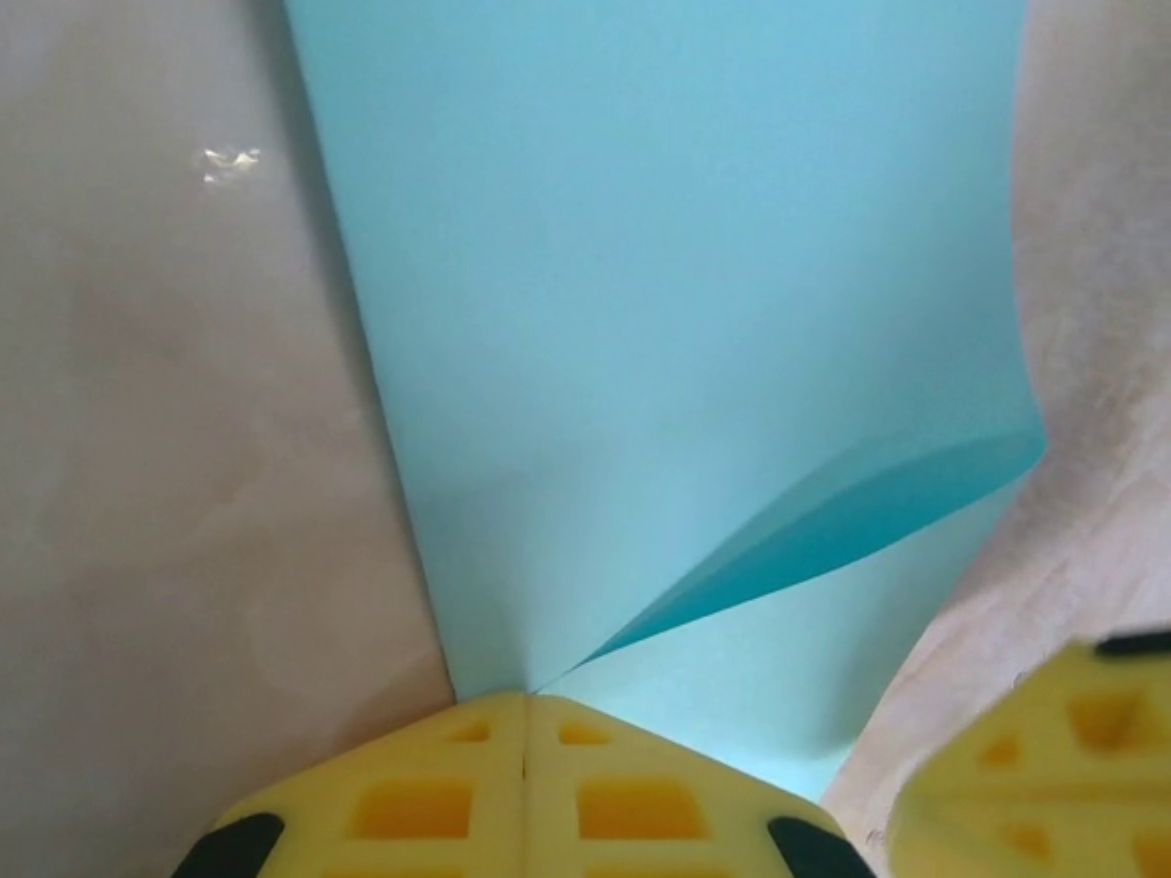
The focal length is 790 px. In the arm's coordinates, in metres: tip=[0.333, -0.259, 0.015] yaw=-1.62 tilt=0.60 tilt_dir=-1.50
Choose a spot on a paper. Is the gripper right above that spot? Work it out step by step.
Paper: at (677, 232)
Spot straight below the gripper: (518, 725)
Error right in the picture ≈ 0.018 m
Error up in the picture ≈ 0.057 m
Picture right, in the arm's axes = (cos(yaw), sin(yaw)) = (cos(-1.62), sin(-1.62)) = (-0.049, -0.999)
Picture up, in the arm's axes = (-sin(yaw), cos(yaw)) = (0.999, -0.049)
Move = error right · picture right + error up · picture up = 0.018 · (-0.049, -0.999) + 0.057 · (0.999, -0.049) = (0.056, -0.021) m
Goal = tip + move = (0.333, -0.259) + (0.056, -0.021) = (0.389, -0.280) m
Length of the move = √(0.056² + (-0.021)²) = 0.060 m
Lined up (within 0.02 m)? 0.060 ≥ 0.02, so no
